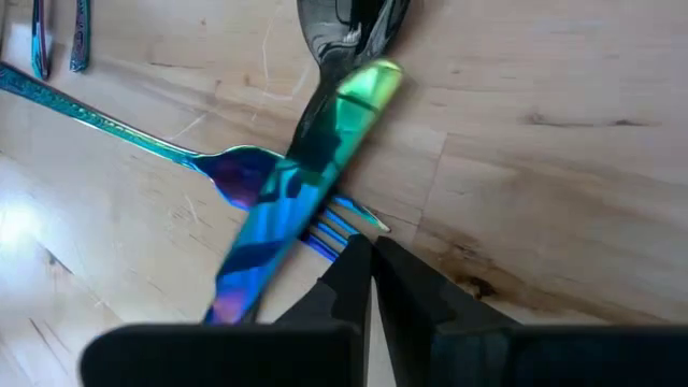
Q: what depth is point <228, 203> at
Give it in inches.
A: 5.6
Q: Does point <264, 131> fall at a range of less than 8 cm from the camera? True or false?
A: False
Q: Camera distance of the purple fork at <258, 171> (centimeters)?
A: 13.2
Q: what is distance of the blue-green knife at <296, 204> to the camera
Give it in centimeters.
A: 11.2
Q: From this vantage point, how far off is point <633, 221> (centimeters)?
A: 8.0
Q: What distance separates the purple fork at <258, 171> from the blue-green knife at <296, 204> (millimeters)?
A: 29
